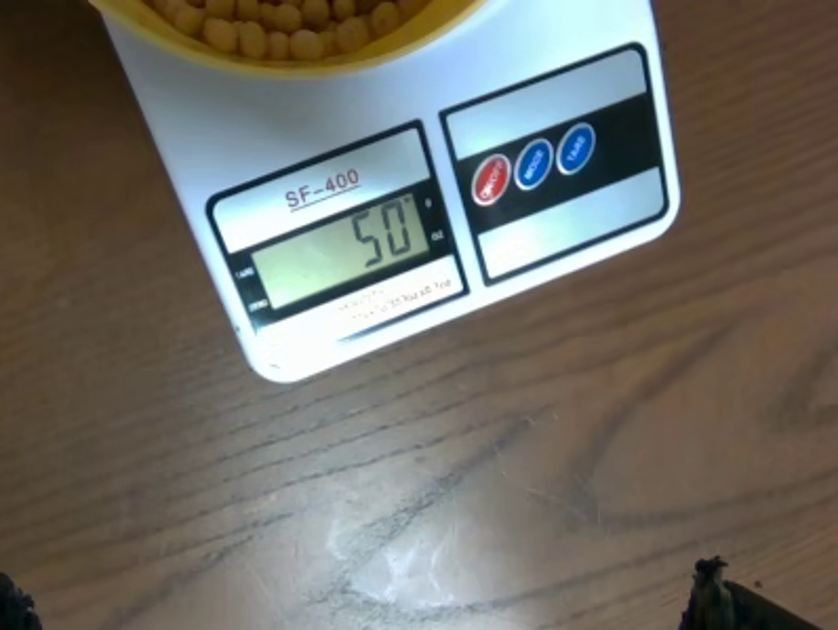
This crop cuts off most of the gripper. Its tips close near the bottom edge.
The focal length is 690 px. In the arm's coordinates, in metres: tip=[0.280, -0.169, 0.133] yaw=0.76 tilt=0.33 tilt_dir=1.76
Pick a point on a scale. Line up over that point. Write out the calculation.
Scale: at (403, 188)
Where the gripper would land: (282, 405)
Offset right in the picture ≈ 0.035 m
Offset up in the picture ≈ 0.070 m
Picture right, in the arm's axes = (cos(yaw), sin(yaw)) = (cos(0.76), sin(0.76)) = (0.725, 0.689)
Picture up, in the arm's axes = (-sin(yaw), cos(yaw)) = (-0.689, 0.725)
Move = offset right · picture right + offset up · picture up = 0.035 · (0.725, 0.689) + 0.070 · (-0.689, 0.725) = (-0.023, 0.075) m
Target = tip + move = (0.280, -0.169) + (-0.023, 0.075) = (0.257, -0.094) m
Length of the move = √((-0.023)² + 0.075²) = 0.078 m
Lined up before the move (within 0.02 m)? 0.078 ≥ 0.02, so no
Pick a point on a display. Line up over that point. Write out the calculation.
Display: at (369, 241)
Where the gripper would land: (282, 405)
Offset right in the picture ≈ 0.025 m
Offset up in the picture ≈ 0.055 m
Picture right, in the arm's axes = (cos(yaw), sin(yaw)) = (cos(0.76), sin(0.76)) = (0.725, 0.689)
Picture up, in the arm's axes = (-sin(yaw), cos(yaw)) = (-0.689, 0.725)
Move = offset right · picture right + offset up · picture up = 0.025 · (0.725, 0.689) + 0.055 · (-0.689, 0.725) = (-0.020, 0.057) m
Target = tip + move = (0.280, -0.169) + (-0.020, 0.057) = (0.260, -0.112) m
Length of the move = √((-0.020)² + 0.057²) = 0.060 m
Lined up before the move (within 0.02 m)? 0.060 ≥ 0.02, so no
